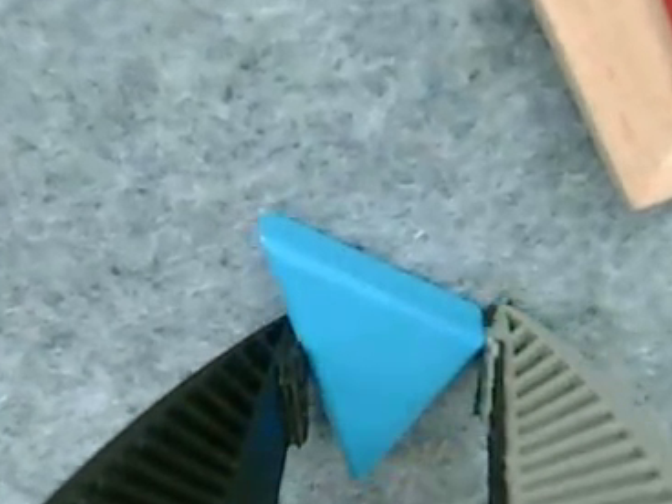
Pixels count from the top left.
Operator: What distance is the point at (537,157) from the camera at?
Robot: 10.5 centimetres
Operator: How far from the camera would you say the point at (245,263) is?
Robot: 11.4 centimetres
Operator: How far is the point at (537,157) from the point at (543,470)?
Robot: 3.9 centimetres
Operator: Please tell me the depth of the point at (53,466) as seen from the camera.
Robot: 13.6 centimetres
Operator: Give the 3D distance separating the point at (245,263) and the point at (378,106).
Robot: 2.9 centimetres
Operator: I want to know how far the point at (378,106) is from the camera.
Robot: 10.0 centimetres
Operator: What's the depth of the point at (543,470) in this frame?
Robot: 9.1 centimetres
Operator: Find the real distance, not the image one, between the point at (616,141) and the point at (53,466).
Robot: 10.0 centimetres
